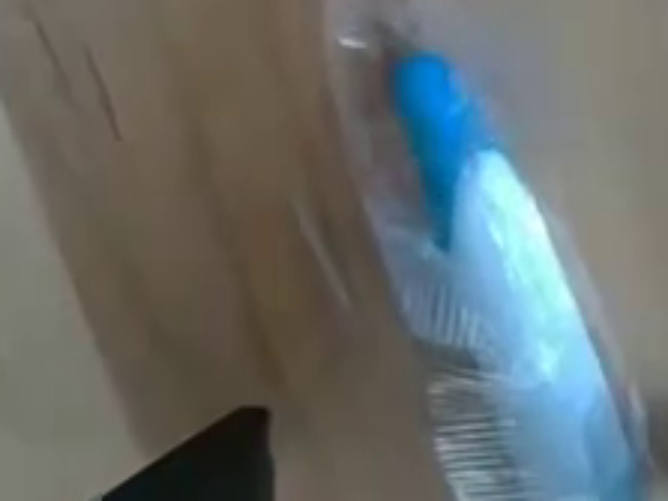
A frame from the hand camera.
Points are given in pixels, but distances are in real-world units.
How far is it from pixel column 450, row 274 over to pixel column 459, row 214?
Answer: Around 0.7 centimetres
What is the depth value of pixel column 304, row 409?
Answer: Around 10.5 centimetres
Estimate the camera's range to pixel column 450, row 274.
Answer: Around 9.5 centimetres
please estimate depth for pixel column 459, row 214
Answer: Around 9.2 centimetres
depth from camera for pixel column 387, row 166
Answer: Around 9.5 centimetres
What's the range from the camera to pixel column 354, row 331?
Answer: Around 10.1 centimetres
